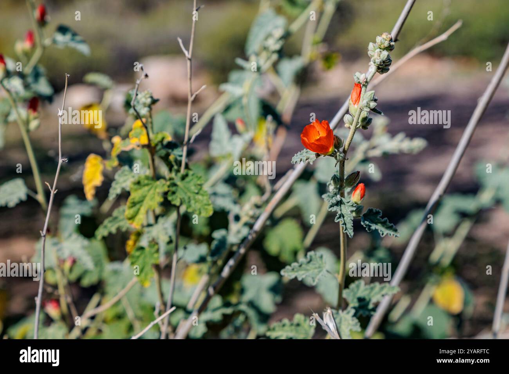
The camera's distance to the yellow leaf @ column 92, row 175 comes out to 0.730 m.
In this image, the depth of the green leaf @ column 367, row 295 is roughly 0.666 m.
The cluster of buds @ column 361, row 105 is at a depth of 0.568 m.
